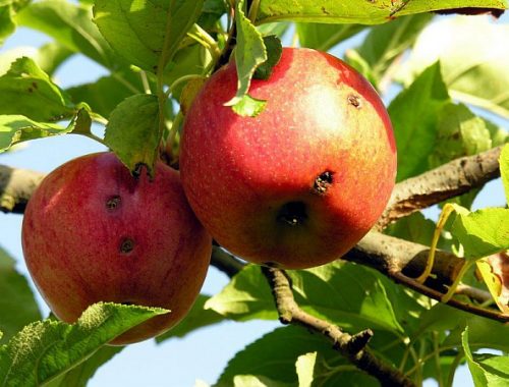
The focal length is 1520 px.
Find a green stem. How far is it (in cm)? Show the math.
Pixel: (457, 281)
Edges: (444, 302), (470, 261)
Span in the image = √((470 − 444)² + (302 − 261)²) = 49 px
Physical span ≈ 1.8 cm
Distance from the camera = focal length × physical span / span in the image = 1520 × 1.8 / 49 = 55.8 cm
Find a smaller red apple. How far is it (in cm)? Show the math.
Pixel: (114, 242)
Edges: (29, 202), (202, 281)
Span in the image = √((202 − 29)² + (281 − 202)²) = 190 px
Physical span ≈ 6.6 cm
Distance from the camera = focal length × physical span / span in the image = 1520 × 6.6 / 190 = 52.8 cm
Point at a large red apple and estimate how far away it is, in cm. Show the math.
Pixel: (290, 162)
Edges: (196, 215), (384, 107)
Span in the image = √((384 − 196)² + (215 − 107)²) = 217 px
Physical span ≈ 7.0 cm
Distance from the camera = focal length × physical span / span in the image = 1520 × 7.0 / 217 = 49.0 cm
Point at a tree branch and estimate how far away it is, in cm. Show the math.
Pixel: (441, 184)
Edges: (375, 226), (499, 156)
Span in the image = √((499 − 375)² + (226 − 156)²) = 142 px
Physical span ≈ 5.7 cm
Distance from the camera = focal length × physical span / span in the image = 1520 × 5.7 / 142 = 61.0 cm
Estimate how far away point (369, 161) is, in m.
0.49
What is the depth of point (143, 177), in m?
0.54
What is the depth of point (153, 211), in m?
0.53
